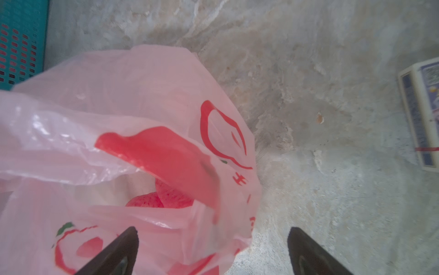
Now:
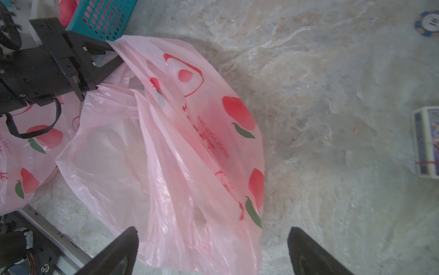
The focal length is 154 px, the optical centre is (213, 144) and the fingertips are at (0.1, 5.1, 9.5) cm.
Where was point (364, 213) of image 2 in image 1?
[352, 232]
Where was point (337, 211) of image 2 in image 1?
[316, 234]
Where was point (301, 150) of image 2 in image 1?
[257, 162]
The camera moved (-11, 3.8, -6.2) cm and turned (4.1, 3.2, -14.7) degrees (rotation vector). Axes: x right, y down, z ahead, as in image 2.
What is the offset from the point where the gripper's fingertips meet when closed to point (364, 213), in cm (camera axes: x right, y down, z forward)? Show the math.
Same point in image 1: (352, 232)
Lens distortion: small
With the camera's turn undone = (352, 232) rotated by (-4.1, -3.2, 14.7) degrees = (316, 275)
Shift in y = 275 − 213 = 62 px
Pixels from centre = 275 − 144 = 131 px
Depth = (focal length × move down − pixels from centre × move ahead) / shift = (154 × 3.8 − 131 × (-6.2)) / 62 = (585.2 − (-812.2)) / 62 = 1397.4 / 62 = 22.5 cm
Right of the camera ≈ 22.2 cm
Down from the camera ≈ 9.5 cm
Offset = (right, down, depth) − fingertips = (22.2, 9.5, 22.5) − (0.1, 5.1, 9.5) = (22.1, 4.4, 13.0) cm
Would the fingertips close on that exact spot? no
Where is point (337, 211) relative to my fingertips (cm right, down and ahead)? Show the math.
Same point in image 1: (316, 234)
Lens distortion: small
With the camera's turn undone = (316, 234) rotated by (-4.1, -3.2, 14.7) degrees = (281, 269)
Shift in y = 269 − 211 = 58 px
Pixels from centre = 269 − 144 = 125 px
Depth = (focal length × move down − pixels from centre × move ahead) / shift = (154 × 3.8 − 125 × (-6.2)) / 58 = (585.2 − (-775)) / 58 = 1360.2 / 58 = 23.5 cm
Right of the camera ≈ 19.2 cm
Down from the camera ≈ 9.4 cm
Offset = (right, down, depth) − fingertips = (19.2, 9.4, 23.5) − (0.1, 5.1, 9.5) = (19.1, 4.3, 14.0) cm
Would the fingertips close on that exact spot? no
